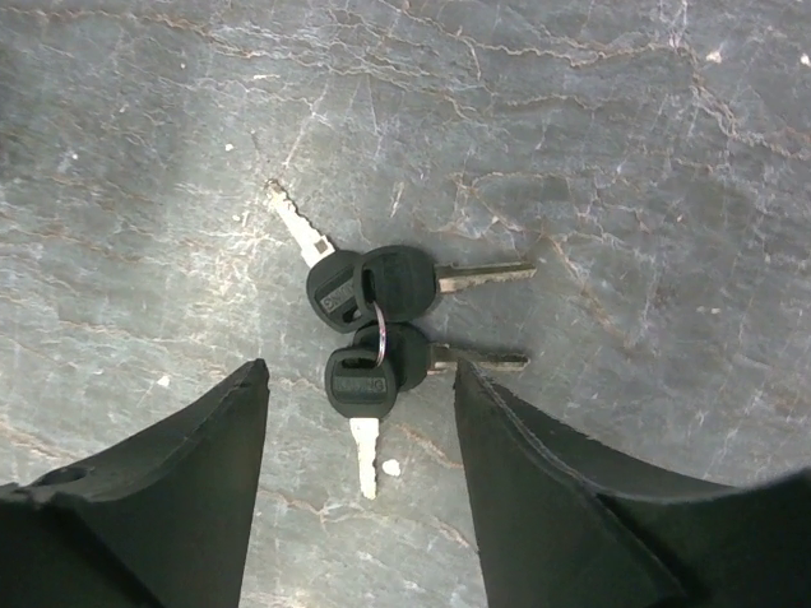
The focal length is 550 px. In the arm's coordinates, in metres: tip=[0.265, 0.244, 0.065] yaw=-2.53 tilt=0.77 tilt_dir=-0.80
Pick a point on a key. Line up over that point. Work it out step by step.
Key: at (401, 281)
Spot straight below the gripper: (383, 339)
Gap right in the picture ≈ 0.006 m
Gap up in the picture ≈ 0.020 m
Picture right, in the arm's axes = (cos(yaw), sin(yaw)) = (cos(-2.53), sin(-2.53)) = (-0.819, -0.574)
Picture up, in the arm's axes = (-sin(yaw), cos(yaw)) = (0.574, -0.819)
Move = gap right × picture right + gap up × picture up = 0.006 × (-0.819, -0.574) + 0.020 × (0.574, -0.819) = (0.007, -0.020) m
Target = tip + move = (0.265, 0.244) + (0.007, -0.020) = (0.272, 0.224) m
Length of the move = √(0.007² + (-0.020)²) = 0.021 m
Lined up already (within 0.02 m)? 0.021 ≥ 0.02, so no
